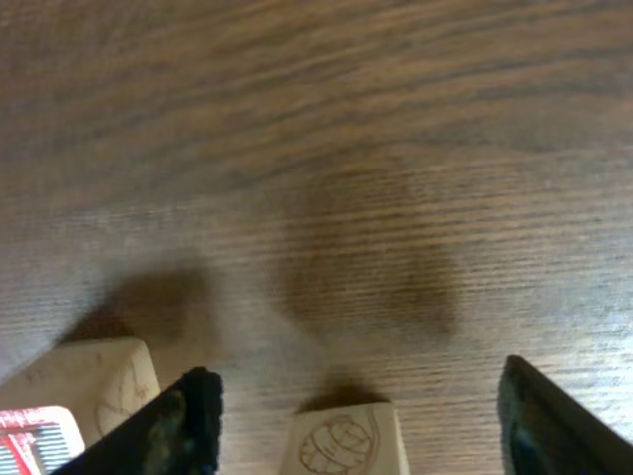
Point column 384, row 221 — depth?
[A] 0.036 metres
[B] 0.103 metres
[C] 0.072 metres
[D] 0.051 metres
B
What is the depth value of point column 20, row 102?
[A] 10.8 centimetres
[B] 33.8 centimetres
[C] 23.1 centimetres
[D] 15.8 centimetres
A
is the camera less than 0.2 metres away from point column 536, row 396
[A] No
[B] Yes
B
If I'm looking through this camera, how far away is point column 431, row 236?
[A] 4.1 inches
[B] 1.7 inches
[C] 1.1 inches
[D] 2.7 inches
A
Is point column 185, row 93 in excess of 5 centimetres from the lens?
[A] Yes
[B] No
A
